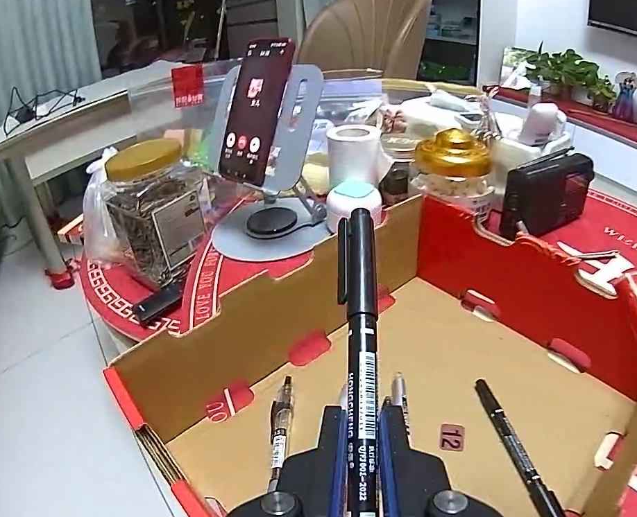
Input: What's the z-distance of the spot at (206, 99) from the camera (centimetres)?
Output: 56.8 cm.
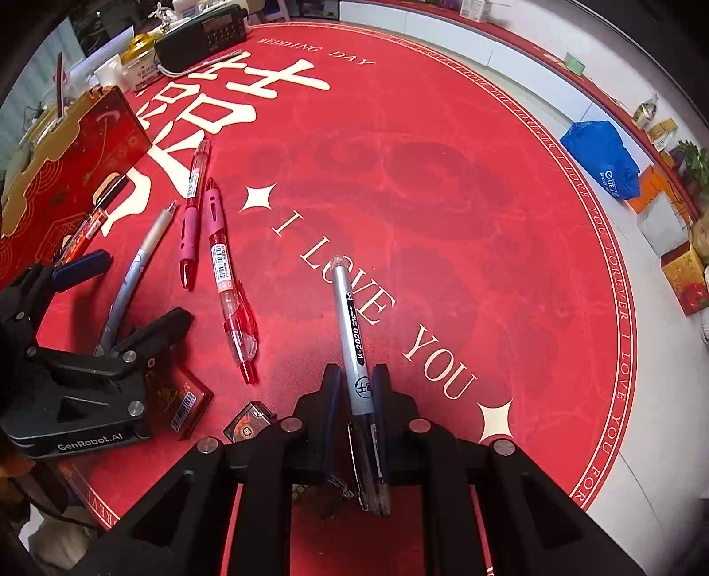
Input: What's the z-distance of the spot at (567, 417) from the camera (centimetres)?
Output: 12.1 cm.
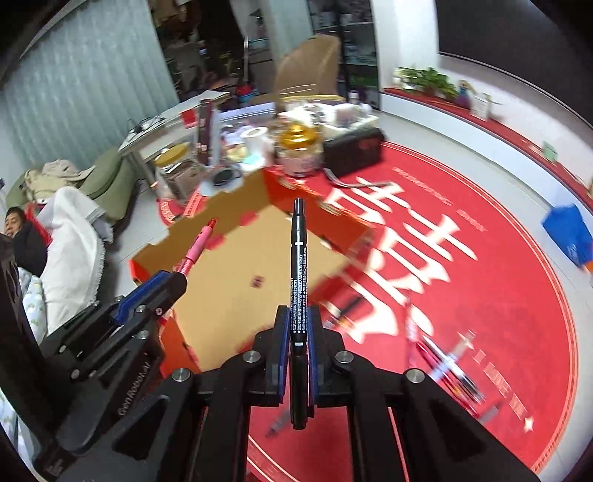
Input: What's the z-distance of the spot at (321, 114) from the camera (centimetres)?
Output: 44.8 cm.
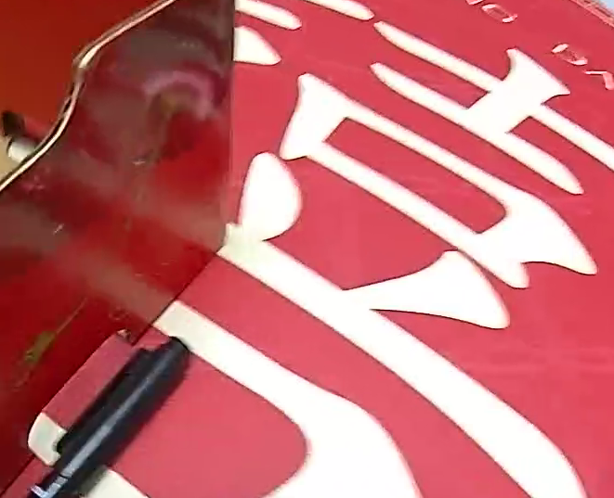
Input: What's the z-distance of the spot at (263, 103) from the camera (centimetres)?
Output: 21.9 cm.
